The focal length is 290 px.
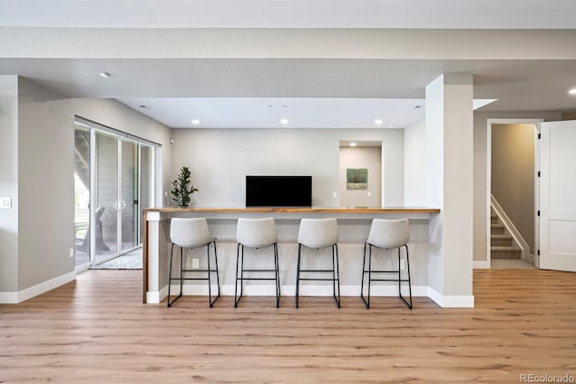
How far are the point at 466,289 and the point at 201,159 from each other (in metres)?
6.11

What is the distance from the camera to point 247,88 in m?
3.61

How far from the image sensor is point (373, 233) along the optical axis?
3117 millimetres

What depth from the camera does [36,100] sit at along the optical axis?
3482mm

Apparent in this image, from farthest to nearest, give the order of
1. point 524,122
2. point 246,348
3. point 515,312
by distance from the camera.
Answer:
point 524,122
point 515,312
point 246,348

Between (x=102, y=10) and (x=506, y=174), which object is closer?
(x=102, y=10)

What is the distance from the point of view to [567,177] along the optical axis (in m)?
4.51

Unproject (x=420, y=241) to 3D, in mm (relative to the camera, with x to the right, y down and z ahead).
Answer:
(1545, 571, 3427)

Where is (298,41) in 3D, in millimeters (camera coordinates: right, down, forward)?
(103, -1434, 2801)

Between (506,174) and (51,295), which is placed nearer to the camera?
(51,295)

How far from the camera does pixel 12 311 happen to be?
299cm

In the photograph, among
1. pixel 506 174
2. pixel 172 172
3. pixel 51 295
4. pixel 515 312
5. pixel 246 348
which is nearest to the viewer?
pixel 246 348

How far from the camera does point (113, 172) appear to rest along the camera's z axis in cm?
533

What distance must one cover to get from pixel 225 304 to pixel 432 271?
2.34 meters

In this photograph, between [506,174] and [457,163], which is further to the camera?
[506,174]

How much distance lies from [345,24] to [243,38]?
0.97m

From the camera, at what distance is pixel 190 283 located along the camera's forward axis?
345 centimetres

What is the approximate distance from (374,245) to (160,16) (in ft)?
9.91

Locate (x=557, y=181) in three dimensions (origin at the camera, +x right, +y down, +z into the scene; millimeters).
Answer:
(4181, -169, 4557)

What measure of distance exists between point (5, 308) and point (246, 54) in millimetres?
3608

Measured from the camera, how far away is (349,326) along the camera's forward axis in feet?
8.69

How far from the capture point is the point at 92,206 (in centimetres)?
477

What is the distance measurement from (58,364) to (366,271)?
9.33 feet
